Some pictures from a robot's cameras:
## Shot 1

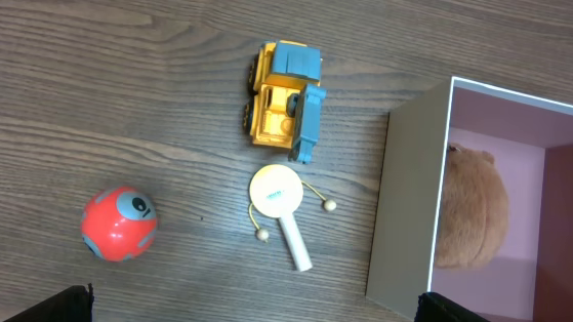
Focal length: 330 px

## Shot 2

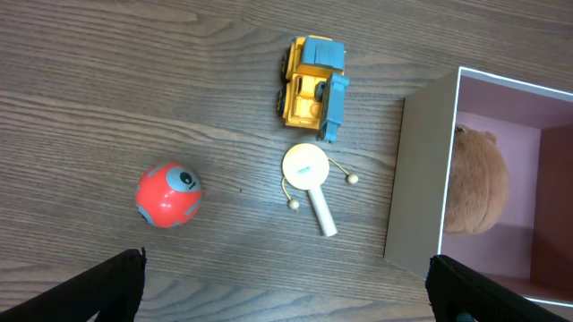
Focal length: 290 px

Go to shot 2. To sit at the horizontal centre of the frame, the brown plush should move left.
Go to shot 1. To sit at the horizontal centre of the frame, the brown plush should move left.
